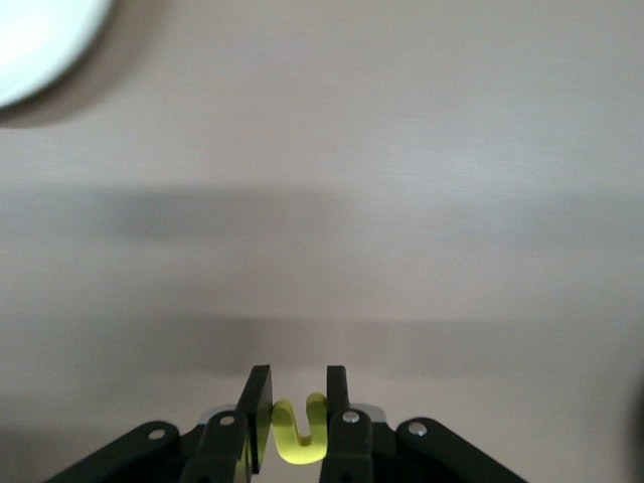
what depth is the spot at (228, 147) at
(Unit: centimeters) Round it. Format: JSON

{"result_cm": 22}

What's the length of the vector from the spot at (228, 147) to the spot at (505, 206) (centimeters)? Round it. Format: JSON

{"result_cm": 17}

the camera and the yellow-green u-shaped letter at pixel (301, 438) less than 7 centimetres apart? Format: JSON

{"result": false}

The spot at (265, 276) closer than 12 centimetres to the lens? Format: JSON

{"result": false}

